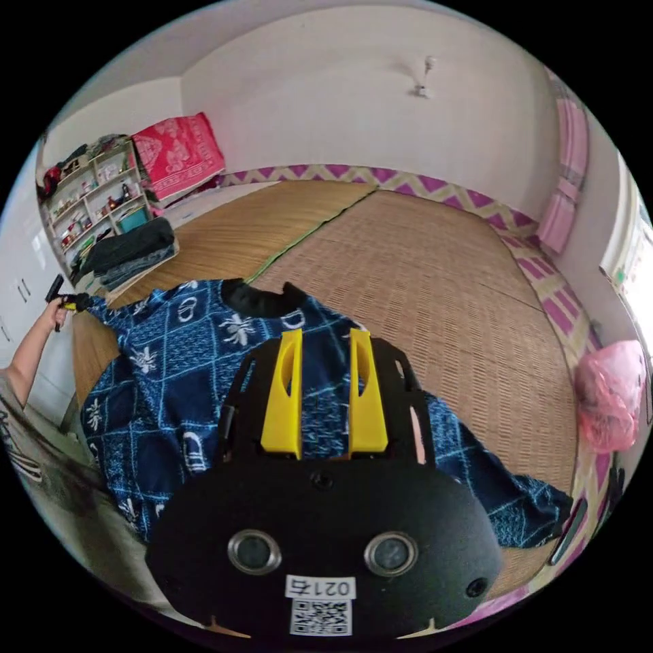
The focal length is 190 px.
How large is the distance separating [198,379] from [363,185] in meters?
1.872

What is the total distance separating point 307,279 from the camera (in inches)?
19.57

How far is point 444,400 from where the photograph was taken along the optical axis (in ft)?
0.939

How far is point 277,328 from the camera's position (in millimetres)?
387

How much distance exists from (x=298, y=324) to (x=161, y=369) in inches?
12.67

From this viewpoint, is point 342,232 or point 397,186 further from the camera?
point 397,186

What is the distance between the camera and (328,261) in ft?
1.831

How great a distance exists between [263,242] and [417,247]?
590 mm

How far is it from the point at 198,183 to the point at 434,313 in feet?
9.553

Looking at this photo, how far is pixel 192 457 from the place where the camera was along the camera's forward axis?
216 millimetres

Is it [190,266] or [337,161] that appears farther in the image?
[337,161]

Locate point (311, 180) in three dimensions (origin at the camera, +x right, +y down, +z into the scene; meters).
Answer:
(-0.168, -1.543, 1.581)

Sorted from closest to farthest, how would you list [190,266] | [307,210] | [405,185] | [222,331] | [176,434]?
[176,434] < [222,331] < [190,266] < [307,210] < [405,185]

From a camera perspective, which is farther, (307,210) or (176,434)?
(307,210)

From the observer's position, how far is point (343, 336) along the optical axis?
1.198 feet

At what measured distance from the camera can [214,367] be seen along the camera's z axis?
329mm

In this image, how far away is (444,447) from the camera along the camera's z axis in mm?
233

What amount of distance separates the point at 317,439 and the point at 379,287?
38.5 cm

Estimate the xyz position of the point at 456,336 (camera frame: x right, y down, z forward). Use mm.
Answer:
(292, 8, 377)

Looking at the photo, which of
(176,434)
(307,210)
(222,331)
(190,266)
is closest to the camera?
(176,434)

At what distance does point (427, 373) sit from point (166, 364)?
1.760 feet

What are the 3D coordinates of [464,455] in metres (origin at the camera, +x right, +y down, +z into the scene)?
(0.218, 0.195, 0.219)

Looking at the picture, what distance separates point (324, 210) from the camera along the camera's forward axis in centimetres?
88.6
